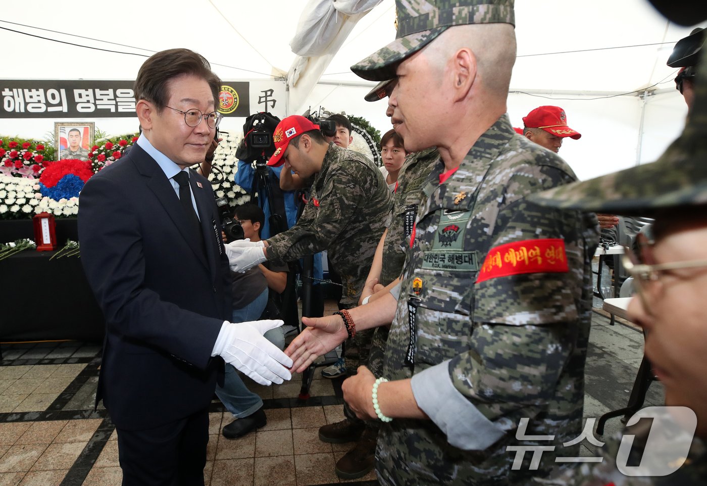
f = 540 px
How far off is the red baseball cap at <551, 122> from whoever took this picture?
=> 2.2 m.
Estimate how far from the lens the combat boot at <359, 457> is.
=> Around 1.7 m.
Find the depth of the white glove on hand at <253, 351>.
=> Looks like 1.2 m.
